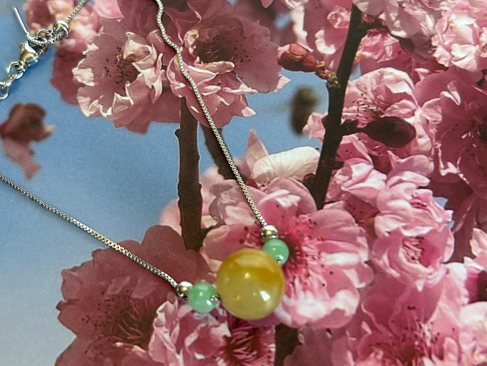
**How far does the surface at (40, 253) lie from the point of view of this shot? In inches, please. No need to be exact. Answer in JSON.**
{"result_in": 7}

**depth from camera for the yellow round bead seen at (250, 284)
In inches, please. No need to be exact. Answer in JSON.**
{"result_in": 6}

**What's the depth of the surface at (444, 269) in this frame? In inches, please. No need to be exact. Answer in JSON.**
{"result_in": 6}

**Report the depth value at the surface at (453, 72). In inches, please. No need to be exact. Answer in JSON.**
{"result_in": 7}

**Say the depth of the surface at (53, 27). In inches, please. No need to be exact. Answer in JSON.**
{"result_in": 7}

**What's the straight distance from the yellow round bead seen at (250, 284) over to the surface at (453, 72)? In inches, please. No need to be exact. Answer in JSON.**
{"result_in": 2}

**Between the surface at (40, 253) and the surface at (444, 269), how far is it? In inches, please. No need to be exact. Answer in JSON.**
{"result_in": 3}

